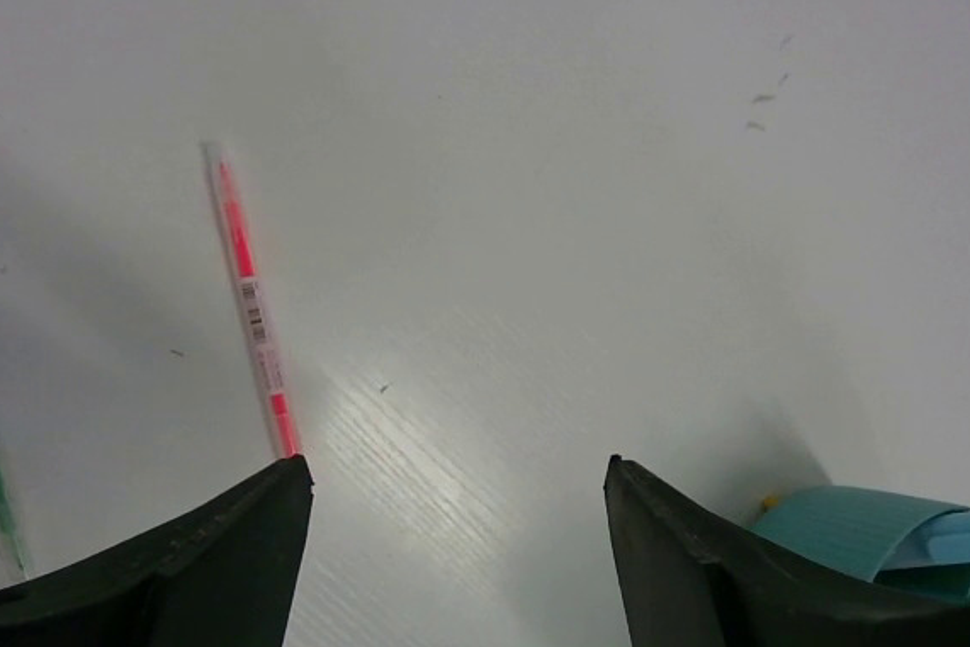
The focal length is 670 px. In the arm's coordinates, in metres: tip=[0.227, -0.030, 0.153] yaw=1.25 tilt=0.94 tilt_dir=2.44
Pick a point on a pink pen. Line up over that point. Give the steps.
Pink pen: at (225, 185)
Going straight down, the gripper lands at: (310, 431)
Offset right in the picture ≈ -0.032 m
Offset up in the picture ≈ 0.098 m
Picture right, in the arm's axes = (cos(yaw), sin(yaw)) = (cos(1.25), sin(1.25)) = (0.315, 0.949)
Picture up, in the arm's axes = (-sin(yaw), cos(yaw)) = (-0.949, 0.315)
Move = offset right × picture right + offset up × picture up = -0.032 × (0.315, 0.949) + 0.098 × (-0.949, 0.315) = (-0.103, 0.001) m
Target = tip + move = (0.227, -0.030) + (-0.103, 0.001) = (0.124, -0.029) m
Length of the move = √((-0.103)² + 0.001²) = 0.103 m
Lined up already (within 0.02 m)? 0.103 ≥ 0.02, so no
